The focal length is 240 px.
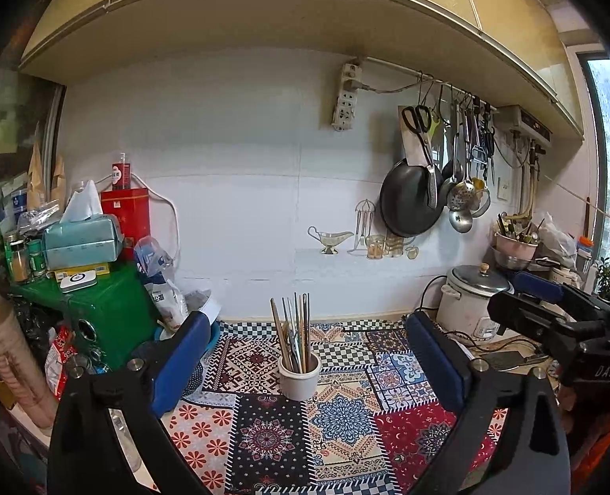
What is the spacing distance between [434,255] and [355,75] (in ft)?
2.050

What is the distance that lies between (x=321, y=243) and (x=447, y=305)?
459mm

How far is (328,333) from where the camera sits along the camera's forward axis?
2.288ft

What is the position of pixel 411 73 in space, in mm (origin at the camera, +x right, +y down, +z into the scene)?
(302, -499, 512)

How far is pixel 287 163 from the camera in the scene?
607 millimetres

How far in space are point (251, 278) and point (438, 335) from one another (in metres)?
0.629

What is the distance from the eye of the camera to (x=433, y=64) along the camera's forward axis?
1.476 feet

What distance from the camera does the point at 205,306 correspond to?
1.707 ft

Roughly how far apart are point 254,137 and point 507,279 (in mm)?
967

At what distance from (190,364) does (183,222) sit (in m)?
0.605

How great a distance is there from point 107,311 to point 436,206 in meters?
0.813

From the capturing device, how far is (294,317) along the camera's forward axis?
735 millimetres

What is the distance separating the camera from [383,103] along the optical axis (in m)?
0.589

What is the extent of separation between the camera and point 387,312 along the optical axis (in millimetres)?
784

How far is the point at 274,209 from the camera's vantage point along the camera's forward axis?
0.637 meters

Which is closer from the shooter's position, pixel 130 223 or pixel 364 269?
pixel 130 223

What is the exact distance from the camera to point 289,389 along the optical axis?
45.1cm

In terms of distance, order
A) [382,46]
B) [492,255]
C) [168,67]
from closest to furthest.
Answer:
[382,46] < [168,67] < [492,255]

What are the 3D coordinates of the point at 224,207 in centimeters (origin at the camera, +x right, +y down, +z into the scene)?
(-21.4, -10.6, 61.5)

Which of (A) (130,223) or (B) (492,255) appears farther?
(B) (492,255)

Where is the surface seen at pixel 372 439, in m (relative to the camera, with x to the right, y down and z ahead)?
(0.132, 0.379, 0.353)

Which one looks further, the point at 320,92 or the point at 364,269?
the point at 364,269

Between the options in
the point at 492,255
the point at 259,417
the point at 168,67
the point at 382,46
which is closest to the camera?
the point at 259,417
